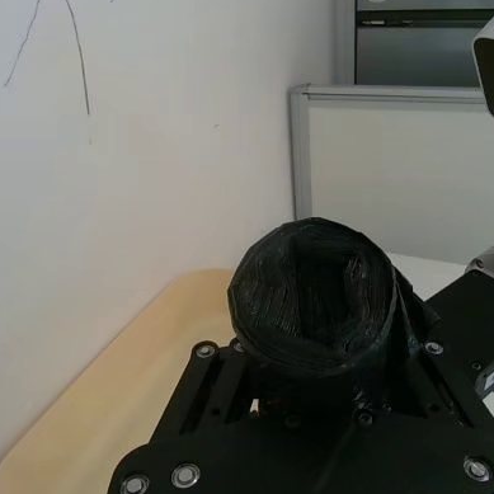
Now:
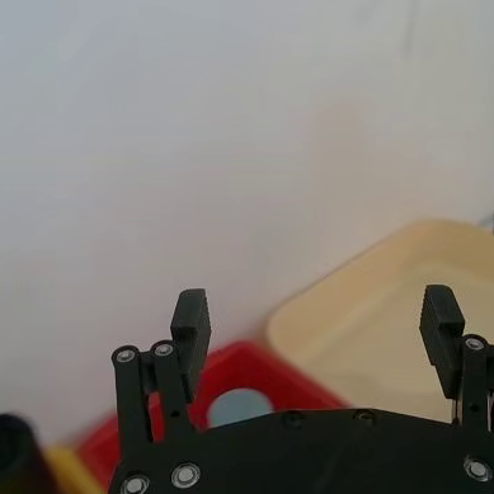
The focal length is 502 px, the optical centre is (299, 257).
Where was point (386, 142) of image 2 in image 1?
[101, 214]
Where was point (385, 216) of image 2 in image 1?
[130, 289]
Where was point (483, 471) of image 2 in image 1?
on the gripper
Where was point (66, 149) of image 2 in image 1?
out of view
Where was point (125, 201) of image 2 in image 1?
out of view
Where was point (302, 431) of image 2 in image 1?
on the gripper
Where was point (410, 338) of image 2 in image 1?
hidden
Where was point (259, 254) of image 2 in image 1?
out of view
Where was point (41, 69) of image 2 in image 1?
out of view
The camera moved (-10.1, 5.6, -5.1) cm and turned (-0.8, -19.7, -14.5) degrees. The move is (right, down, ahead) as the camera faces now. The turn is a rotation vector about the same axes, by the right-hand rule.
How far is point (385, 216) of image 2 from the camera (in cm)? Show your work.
Match in image 1: (130, 289)
Lens distortion: small
With the camera's turn undone = (130, 289) rotated by (0.8, 19.7, 14.5) degrees = (305, 261)
Parallax in x = 305 - 385 = -80 px
Pixels from centre = 305 - 299 = 6 px
Depth = (focal length * move right - pixels from centre * move ahead) / parallax = (502 * (-10.1) - 6 * (-5.1)) / (-80) = (-5070.2 - (-30.6)) / (-80) = -5039.6 / (-80) = 63.0 cm
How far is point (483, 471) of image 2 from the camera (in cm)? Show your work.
Match in image 1: it moves with the camera, so can't triangulate
Depth by eye ~ 11.0 cm
